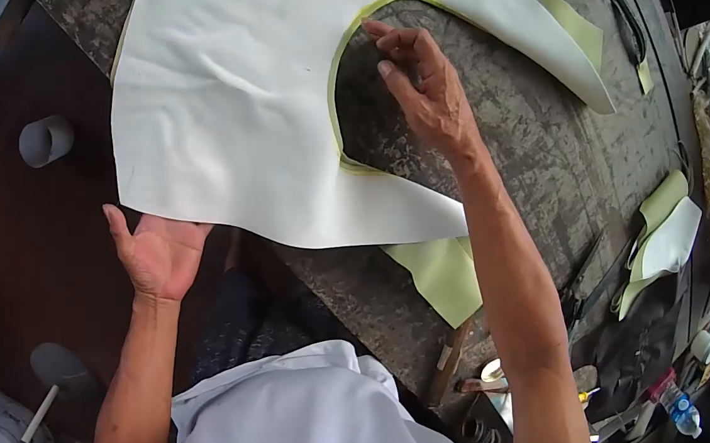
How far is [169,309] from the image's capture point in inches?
15.13

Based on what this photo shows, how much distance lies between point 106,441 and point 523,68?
63.5cm

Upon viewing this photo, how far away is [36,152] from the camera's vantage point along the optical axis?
0.869 m

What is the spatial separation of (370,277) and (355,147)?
16.9 cm

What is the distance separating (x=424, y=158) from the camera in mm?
447

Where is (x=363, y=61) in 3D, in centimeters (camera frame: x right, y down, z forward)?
(1.4, -17.0, 38.9)

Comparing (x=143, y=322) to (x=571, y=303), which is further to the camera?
(x=571, y=303)

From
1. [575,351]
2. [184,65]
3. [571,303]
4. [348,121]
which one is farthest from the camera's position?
[575,351]

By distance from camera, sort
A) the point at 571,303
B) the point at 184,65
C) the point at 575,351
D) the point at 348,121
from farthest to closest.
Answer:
the point at 575,351 > the point at 571,303 > the point at 348,121 > the point at 184,65

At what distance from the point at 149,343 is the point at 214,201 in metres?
0.175

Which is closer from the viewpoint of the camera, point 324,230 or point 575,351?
point 324,230

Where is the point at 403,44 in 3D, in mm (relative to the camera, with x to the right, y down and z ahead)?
(50, -163, 332)

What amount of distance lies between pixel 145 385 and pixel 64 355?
1870mm

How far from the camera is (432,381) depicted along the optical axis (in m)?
0.577

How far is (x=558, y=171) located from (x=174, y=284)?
1.688 feet

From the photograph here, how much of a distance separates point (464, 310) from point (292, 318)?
0.283 meters

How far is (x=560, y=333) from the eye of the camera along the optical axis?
342 mm

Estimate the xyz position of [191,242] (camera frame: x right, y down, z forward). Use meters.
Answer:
(-0.182, 0.024, 0.406)

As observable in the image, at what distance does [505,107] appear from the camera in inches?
17.25

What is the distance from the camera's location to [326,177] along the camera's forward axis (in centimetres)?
39.0

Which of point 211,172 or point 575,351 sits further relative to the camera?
point 575,351

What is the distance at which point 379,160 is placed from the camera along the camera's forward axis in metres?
0.440

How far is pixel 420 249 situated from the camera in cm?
46.0
